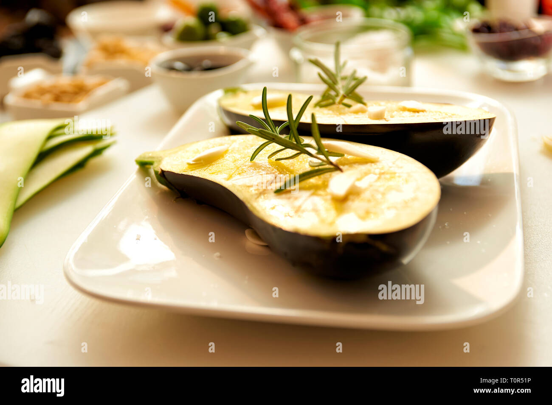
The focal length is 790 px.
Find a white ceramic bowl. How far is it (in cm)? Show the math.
Location: (62, 108)
Edge pixels: (6, 109), (127, 90)
Size in the image = sqrt((127 - 6)^2 + (109 - 90)^2) = 122 px
True size ≈ 11.9 cm
Depth = focal length * true size / size in the image = 790 * 11.9 / 122 = 77.1 cm
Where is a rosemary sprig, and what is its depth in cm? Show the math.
Location: (292, 141)
Edge pixels: (251, 114), (342, 171)
Size in the image = sqrt((342 - 251)^2 + (171 - 114)^2) = 107 px
True size ≈ 6.1 cm
Depth = focal length * true size / size in the image = 790 * 6.1 / 107 = 45.0 cm
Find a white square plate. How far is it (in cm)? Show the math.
Location: (246, 272)
Edge pixels: (67, 255), (521, 235)
Size in the image = sqrt((521 - 67)^2 + (255 - 235)^2) = 454 px
True size ≈ 25.0 cm
Depth = focal length * true size / size in the image = 790 * 25.0 / 454 = 43.5 cm
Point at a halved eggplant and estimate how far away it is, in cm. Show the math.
Location: (313, 203)
Edge pixels: (136, 161), (430, 227)
Size in the image = sqrt((430 - 136)^2 + (227 - 161)^2) = 301 px
True size ≈ 16.0 cm
Depth = focal length * true size / size in the image = 790 * 16.0 / 301 = 42.0 cm
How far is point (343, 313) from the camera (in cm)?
39.8
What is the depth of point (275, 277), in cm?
42.8
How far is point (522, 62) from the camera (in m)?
0.71
